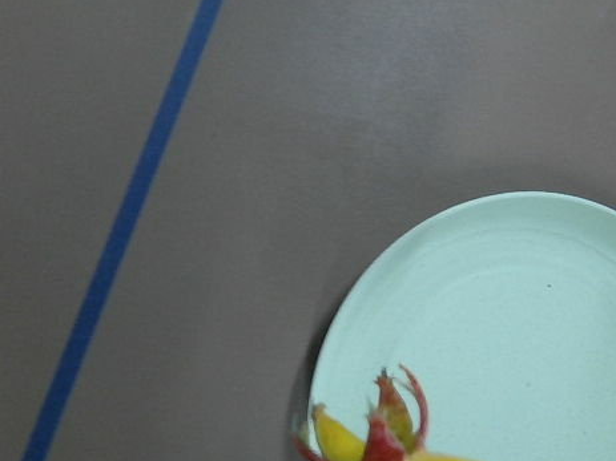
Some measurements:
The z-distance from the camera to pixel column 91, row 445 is 30.2 centimetres.
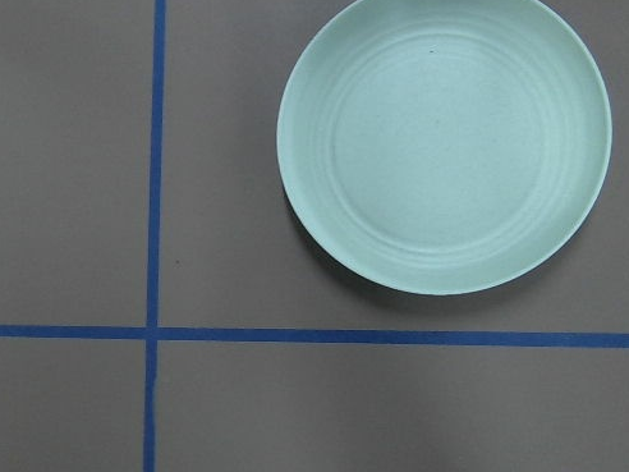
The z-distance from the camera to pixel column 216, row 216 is 47.4 centimetres.
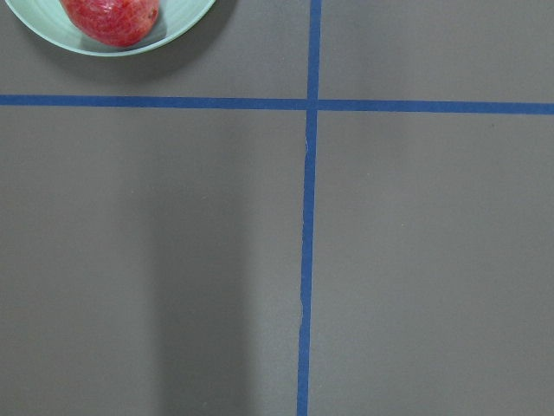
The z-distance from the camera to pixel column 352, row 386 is 37.8 centimetres.
